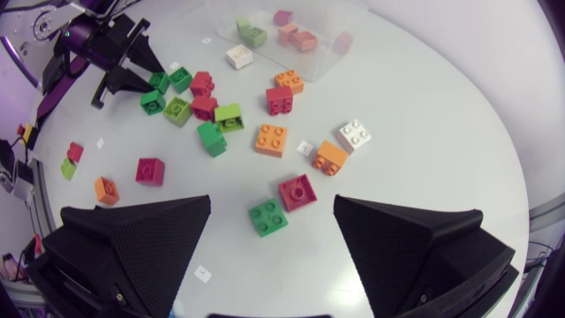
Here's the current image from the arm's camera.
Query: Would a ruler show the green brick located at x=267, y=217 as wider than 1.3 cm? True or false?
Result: True.
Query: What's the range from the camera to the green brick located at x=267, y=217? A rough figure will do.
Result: About 19 cm.
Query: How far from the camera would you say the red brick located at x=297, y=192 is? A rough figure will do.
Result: About 21 cm.
